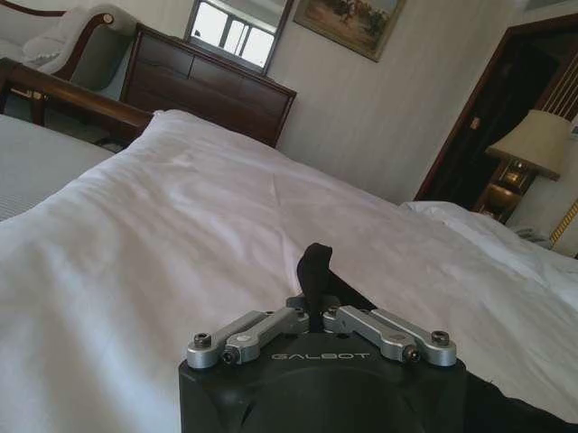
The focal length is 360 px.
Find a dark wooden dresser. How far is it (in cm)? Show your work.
Pixel: (172, 76)
Endpoints: (130, 62), (284, 124)
Span in pixels = √((284 - 130)² + (124 - 62)²) = 166 px
Physical span ≈ 113.3 cm
Distance = focal length × physical span / span in pixels = 360 × 113.3 / 166 = 245.7 cm
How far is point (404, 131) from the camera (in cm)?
331.3
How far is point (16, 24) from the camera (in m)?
2.472
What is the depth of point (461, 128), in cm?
325.0
